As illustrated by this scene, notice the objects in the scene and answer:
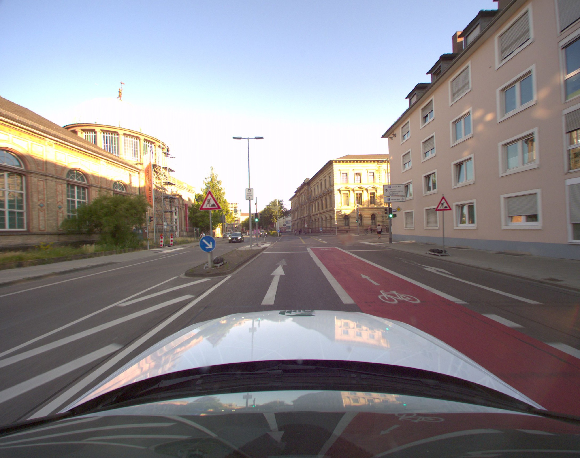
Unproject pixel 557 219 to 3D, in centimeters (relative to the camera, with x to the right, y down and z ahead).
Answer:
(1055, -33, 868)

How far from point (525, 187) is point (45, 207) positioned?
3146cm

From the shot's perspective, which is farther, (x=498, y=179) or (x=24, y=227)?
(x=24, y=227)

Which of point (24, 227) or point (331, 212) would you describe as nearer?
point (24, 227)

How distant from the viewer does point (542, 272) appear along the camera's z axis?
660 cm

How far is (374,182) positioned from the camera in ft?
161

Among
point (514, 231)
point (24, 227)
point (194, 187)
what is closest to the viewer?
point (514, 231)

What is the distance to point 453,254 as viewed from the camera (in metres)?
11.0

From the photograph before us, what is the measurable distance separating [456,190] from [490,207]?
105 inches

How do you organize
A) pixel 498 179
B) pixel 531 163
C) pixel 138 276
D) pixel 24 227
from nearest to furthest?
pixel 138 276 < pixel 531 163 < pixel 498 179 < pixel 24 227

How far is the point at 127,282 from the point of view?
23.0ft

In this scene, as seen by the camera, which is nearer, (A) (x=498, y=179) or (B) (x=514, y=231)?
(B) (x=514, y=231)

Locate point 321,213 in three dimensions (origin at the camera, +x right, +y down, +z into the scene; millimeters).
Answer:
(7292, -3693, 58451)

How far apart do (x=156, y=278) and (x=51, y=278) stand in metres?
5.82

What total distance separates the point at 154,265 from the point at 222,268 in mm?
5311

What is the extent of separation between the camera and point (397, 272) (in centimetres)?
739

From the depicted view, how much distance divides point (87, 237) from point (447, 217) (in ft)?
101

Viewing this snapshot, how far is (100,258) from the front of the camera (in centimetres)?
1493

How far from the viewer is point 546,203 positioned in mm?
9037

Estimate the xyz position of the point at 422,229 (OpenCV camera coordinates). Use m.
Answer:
(10.53, 0.15, 17.84)

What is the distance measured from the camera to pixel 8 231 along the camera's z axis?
1524 cm

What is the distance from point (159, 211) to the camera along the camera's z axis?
2954 centimetres

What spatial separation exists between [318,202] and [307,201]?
28.3 ft
